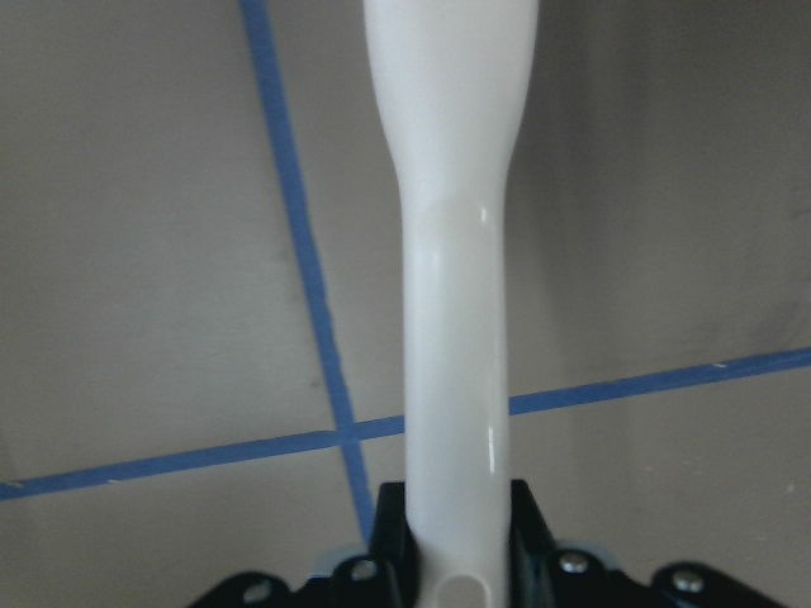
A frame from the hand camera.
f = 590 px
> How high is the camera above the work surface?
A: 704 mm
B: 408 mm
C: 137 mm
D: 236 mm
D
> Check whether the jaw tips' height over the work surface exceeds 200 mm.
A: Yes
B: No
B
